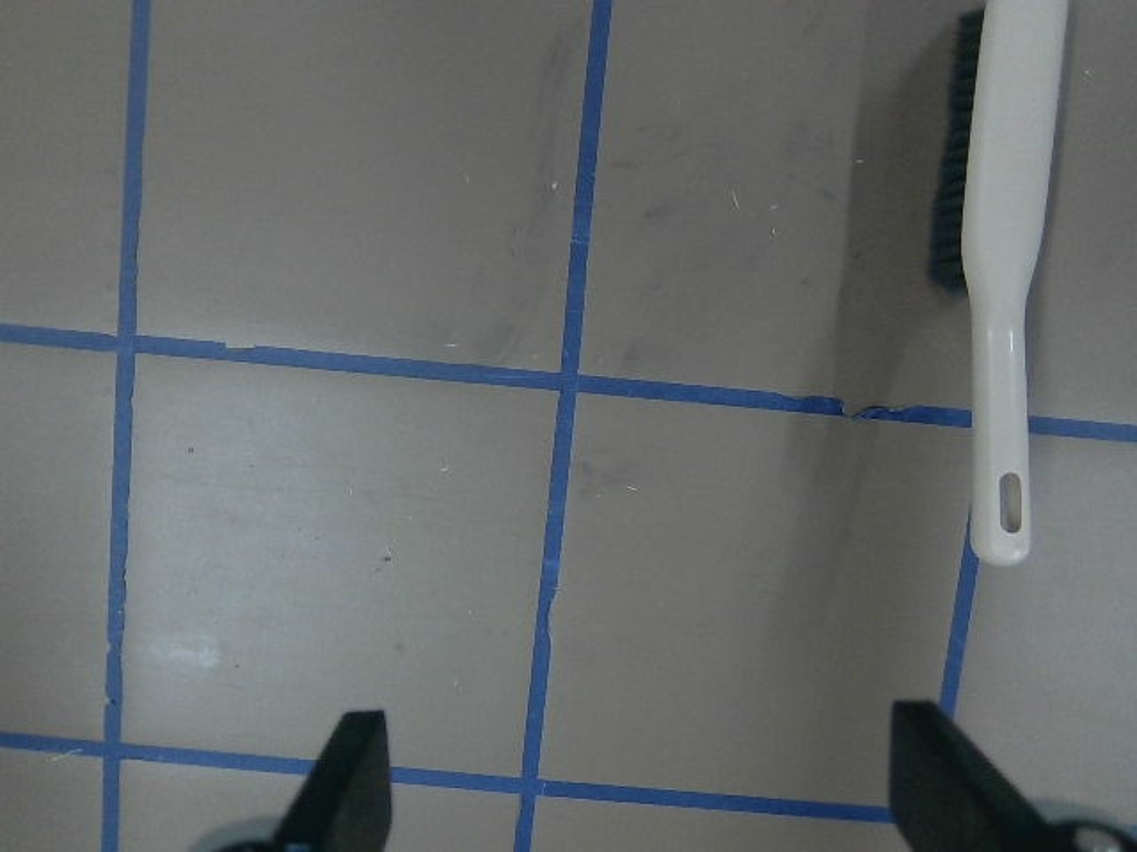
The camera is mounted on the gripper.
The physical length of the handle at 1001,478 comes to roughly 12.0 cm.
The handle at 1001,478 lies at roughly 37.8 cm from the camera.
A grasp on the handle at 1001,478 requires a jaw opening of about 2.3 cm.
